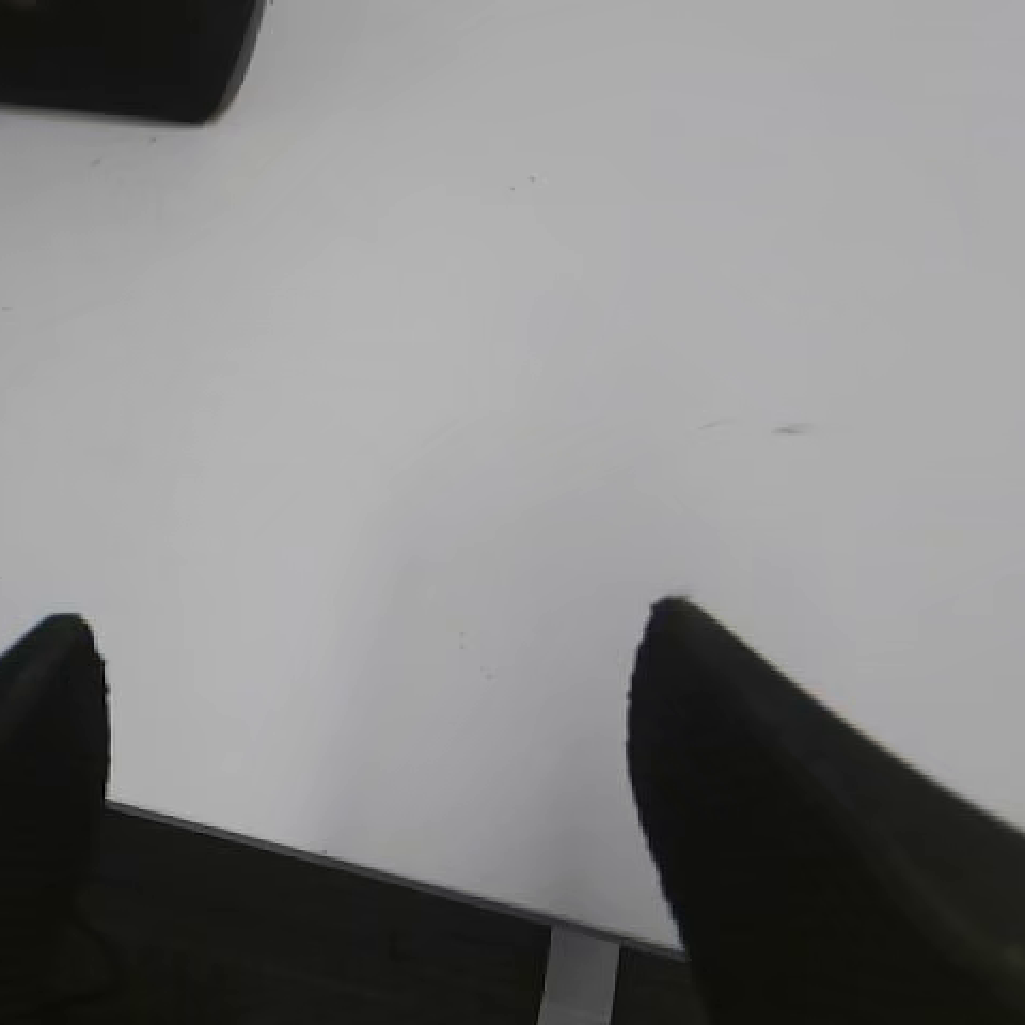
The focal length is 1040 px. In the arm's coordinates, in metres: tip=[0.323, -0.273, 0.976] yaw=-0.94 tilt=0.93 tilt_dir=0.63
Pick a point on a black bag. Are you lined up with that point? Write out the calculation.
Black bag: pixel (16, 56)
Going straight down, the gripper lands at: (362, 900)
Offset right in the image: about -0.137 m
Offset up in the image: about 0.319 m
Image right, in the arm's axes = (cos(yaw), sin(yaw)) = (cos(-0.94), sin(-0.94)) = (0.590, -0.808)
Image up, in the arm's axes = (-sin(yaw), cos(yaw)) = (0.808, 0.590)
Move = offset right * image right + offset up * image up = -0.137 * (0.590, -0.808) + 0.319 * (0.808, 0.590) = (0.177, 0.299) m
New position = tip + move = (0.323, -0.273) + (0.177, 0.299) = (0.500, 0.026) m
Distance to move = sqrt(0.177^2 + 0.299^2) = 0.347 m
Lined up (within 0.02 m)? 0.347 >= 0.02, so no
